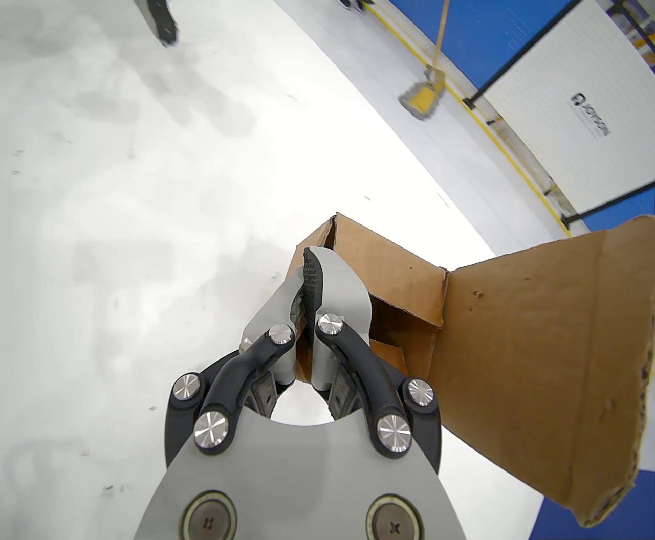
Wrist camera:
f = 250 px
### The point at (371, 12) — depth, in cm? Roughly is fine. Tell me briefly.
The camera sees the point at (371, 12) at a depth of 196 centimeters.

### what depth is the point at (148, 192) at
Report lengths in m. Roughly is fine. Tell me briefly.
The point at (148, 192) lies at roughly 0.22 meters from the camera.

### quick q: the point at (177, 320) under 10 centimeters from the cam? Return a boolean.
false

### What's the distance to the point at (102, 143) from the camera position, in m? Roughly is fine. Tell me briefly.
Along the camera's viewing axis, the point at (102, 143) is 0.22 meters out.

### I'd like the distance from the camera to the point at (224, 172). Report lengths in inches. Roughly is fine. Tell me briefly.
The camera sees the point at (224, 172) at a depth of 10 inches.

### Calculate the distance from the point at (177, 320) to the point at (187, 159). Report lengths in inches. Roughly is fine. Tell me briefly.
The point at (187, 159) lies at a distance from the point at (177, 320) of about 6 inches.

